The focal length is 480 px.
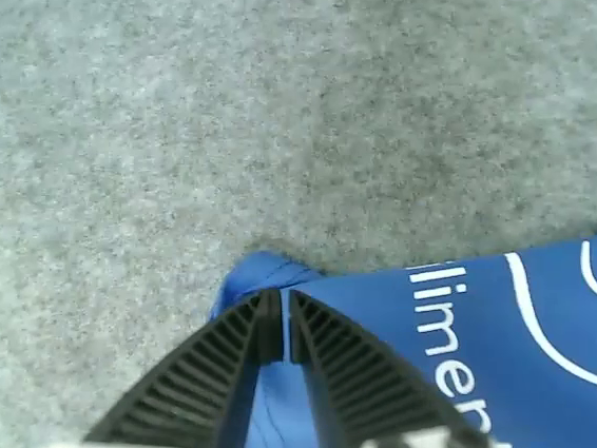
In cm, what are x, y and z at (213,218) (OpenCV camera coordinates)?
(-3.3, -0.2, 18.8)

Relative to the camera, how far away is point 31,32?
19.5cm

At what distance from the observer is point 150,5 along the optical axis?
7.53 inches

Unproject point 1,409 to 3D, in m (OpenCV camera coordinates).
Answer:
(-0.119, 0.074, 0.194)

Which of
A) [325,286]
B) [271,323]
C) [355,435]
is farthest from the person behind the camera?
[325,286]

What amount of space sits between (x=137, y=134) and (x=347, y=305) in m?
0.106

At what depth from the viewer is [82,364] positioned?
191 millimetres

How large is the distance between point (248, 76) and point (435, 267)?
0.338 feet

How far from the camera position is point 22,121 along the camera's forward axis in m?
0.195

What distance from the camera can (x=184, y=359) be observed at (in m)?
0.100

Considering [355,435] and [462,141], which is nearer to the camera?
[355,435]

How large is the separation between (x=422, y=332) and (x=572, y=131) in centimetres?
9.4

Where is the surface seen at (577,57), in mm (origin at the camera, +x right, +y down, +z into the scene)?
(105, -63, 177)

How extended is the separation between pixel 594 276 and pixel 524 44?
3.55 inches

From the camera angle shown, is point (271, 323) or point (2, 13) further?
point (2, 13)

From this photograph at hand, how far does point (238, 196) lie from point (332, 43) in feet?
0.229

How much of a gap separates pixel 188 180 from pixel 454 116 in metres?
0.106

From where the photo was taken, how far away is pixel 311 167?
18.5 centimetres

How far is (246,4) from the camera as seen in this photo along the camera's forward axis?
0.617 ft

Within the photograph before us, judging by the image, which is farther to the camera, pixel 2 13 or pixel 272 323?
pixel 2 13

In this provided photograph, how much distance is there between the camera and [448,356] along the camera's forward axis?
0.557 ft

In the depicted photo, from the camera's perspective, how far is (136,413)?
0.085m

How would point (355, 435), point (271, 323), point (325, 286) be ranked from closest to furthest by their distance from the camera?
point (355, 435)
point (271, 323)
point (325, 286)
